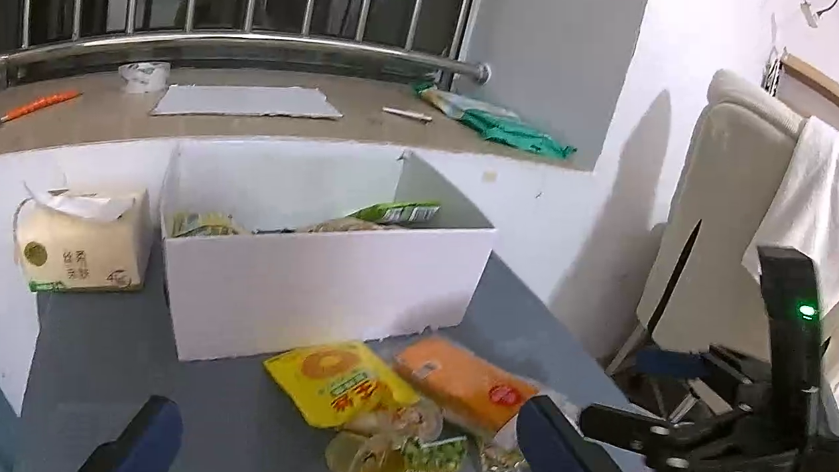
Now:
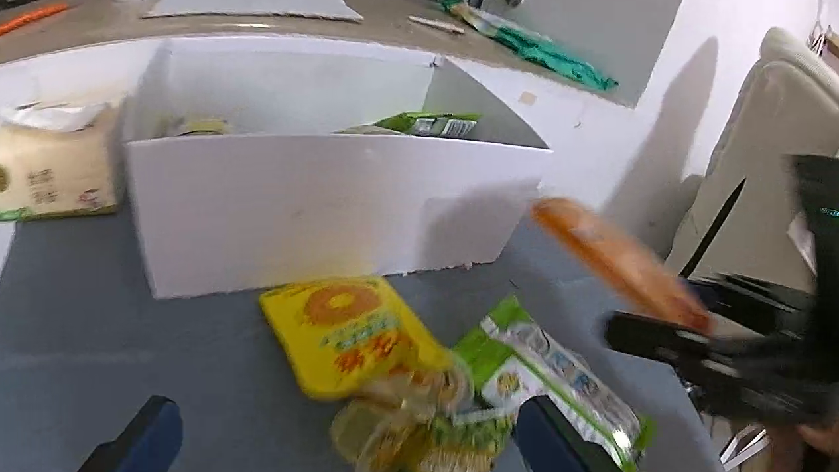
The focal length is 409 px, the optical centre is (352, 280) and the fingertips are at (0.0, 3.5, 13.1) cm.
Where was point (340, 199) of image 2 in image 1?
[328, 282]
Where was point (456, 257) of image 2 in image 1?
[424, 324]
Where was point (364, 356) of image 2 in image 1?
[352, 399]
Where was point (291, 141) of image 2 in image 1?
[290, 239]
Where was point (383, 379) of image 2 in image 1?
[369, 414]
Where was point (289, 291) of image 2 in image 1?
[288, 356]
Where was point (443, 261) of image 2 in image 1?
[413, 327]
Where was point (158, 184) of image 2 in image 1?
[186, 272]
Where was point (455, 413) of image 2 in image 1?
[422, 440]
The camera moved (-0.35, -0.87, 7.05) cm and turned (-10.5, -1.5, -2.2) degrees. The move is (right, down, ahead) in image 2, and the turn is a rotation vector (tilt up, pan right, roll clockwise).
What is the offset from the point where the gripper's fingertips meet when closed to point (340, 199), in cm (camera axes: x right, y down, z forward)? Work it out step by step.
Same point in image 1: (328, 282)
Lens distortion: small
Without the rotation = (328, 282) rotated by (10.5, 1.5, 2.2) degrees = (340, 206)
Disparity in y = 206 - 199 = 7 px, too small to triangulate
Estimated depth: about 23.6 cm
Right of the camera = (x - centre x) * depth / focal length = (340 - 352) * 23.6 / 409 = -0.7 cm
Down from the camera = (y - centre y) * depth / focal length = (199 - 280) * 23.6 / 409 = -4.7 cm
Offset = (right, down, depth) - fingertips = (-0.7, -4.7, 23.6) - (0.0, 3.5, 13.1) = (-0.7, -8.2, 10.5) cm
Between the fingers? no
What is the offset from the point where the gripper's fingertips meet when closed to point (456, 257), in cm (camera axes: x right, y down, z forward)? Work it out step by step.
Same point in image 1: (424, 324)
Lens distortion: too large to triangulate
Estimated depth: about 31.9 cm
Right of the camera: about 8.3 cm
Down from the camera: about -1.8 cm
Offset = (right, down, depth) - fingertips = (8.3, -1.8, 31.9) - (0.0, 3.5, 13.1) = (8.3, -5.3, 18.8) cm
Between the fingers? no
